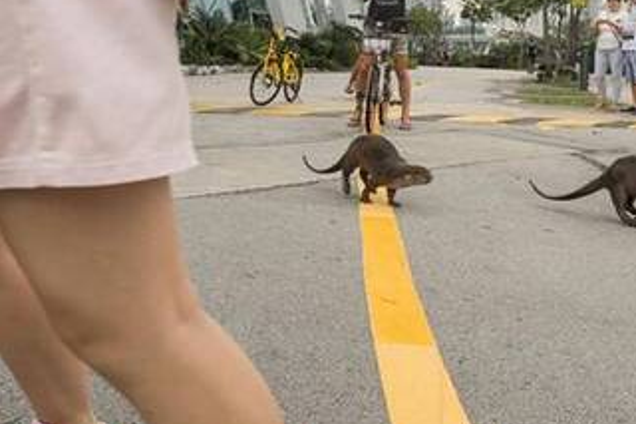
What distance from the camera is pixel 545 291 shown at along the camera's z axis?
11.7ft

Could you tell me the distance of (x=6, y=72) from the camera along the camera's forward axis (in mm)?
1113

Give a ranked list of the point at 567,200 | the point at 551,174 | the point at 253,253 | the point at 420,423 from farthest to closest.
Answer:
the point at 551,174 → the point at 567,200 → the point at 253,253 → the point at 420,423

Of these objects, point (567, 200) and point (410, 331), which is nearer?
point (410, 331)

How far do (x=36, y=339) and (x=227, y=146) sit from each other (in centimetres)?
614

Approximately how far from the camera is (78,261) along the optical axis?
1.17 meters

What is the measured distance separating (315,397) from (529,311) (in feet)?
3.64

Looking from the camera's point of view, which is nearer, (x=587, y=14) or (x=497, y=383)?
(x=497, y=383)

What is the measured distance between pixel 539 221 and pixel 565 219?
199 mm

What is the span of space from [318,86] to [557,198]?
14560 millimetres

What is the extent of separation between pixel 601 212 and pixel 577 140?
4.02 metres

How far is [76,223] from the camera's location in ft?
3.78

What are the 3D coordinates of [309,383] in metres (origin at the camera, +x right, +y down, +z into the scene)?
(-0.02, 0.45, 2.55)

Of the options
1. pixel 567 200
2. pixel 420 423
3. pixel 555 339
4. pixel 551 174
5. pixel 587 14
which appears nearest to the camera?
pixel 420 423

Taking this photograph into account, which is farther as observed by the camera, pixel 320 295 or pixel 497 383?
pixel 320 295

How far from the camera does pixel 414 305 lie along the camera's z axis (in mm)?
3315

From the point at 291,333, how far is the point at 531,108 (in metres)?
11.6

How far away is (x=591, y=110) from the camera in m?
13.8

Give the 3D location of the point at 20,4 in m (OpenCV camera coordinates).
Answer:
(-0.33, -0.23, 1.10)

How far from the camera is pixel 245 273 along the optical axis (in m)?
3.68

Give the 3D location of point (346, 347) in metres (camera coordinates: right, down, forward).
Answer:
(0.09, 0.40, 2.86)

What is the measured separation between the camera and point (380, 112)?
32.0 feet

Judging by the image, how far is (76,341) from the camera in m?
1.23
